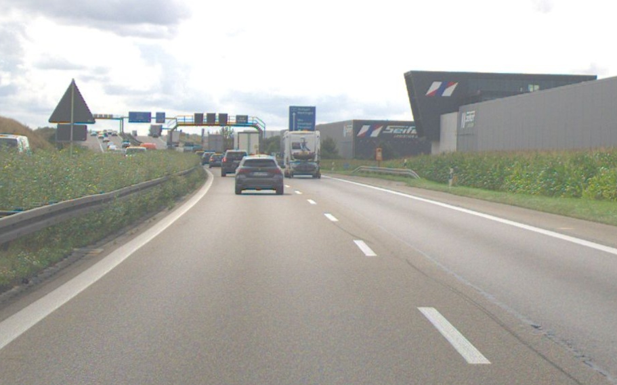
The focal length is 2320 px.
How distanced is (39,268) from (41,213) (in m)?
2.40

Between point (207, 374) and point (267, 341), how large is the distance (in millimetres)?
2731

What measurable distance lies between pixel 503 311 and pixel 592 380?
6.66 metres

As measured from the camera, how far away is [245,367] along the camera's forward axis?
1648 centimetres

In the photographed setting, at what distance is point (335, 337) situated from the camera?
1912 cm

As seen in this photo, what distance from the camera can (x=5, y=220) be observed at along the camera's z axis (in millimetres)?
27216

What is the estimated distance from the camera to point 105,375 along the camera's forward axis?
15907mm

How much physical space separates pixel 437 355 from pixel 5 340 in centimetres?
364

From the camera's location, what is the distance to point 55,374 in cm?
1589

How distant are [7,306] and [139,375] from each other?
7533 mm

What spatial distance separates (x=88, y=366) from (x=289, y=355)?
65.7 inches

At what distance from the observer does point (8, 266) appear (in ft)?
84.2

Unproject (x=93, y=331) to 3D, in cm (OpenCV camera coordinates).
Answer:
(-180, 117, 1953)

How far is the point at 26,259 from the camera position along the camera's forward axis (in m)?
27.6

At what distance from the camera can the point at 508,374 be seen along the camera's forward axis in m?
16.2

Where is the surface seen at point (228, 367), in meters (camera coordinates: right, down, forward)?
(-0.57, 1.24, 16.52)

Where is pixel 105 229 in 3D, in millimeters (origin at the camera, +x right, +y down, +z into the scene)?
(-3237, 578, 36941)

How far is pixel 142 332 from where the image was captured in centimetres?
1946
